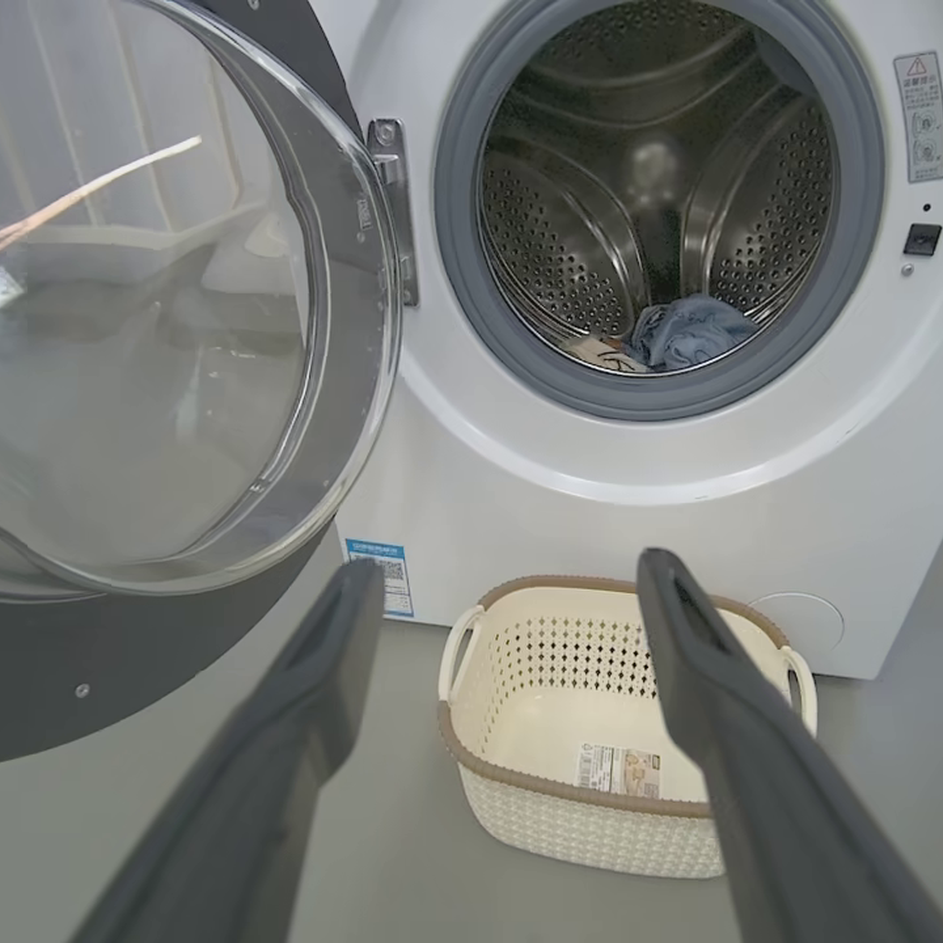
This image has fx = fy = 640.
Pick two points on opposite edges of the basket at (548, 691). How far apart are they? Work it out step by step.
Actual size ≈ 23.8 cm
Opposite edges: (508, 583), (614, 870)
Apparent size = sqrt((614 - 508)^2 + (870 - 583)^2) = 306 px
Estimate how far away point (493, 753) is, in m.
0.574
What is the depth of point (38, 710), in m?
0.286
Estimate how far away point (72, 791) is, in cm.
54.6
